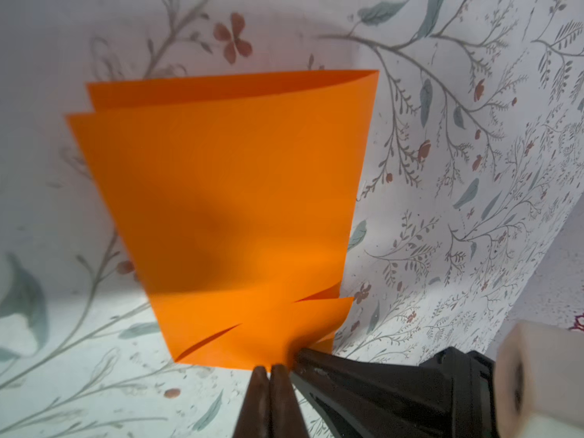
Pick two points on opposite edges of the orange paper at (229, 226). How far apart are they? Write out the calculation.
True span ≈ 12.8 cm
Edges: (222, 76), (237, 368)
Span in the image = √((237 − 222)² + (368 − 76)²) = 292 px
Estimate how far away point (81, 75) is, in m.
0.066
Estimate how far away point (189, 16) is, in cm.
7.3
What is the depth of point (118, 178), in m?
0.076
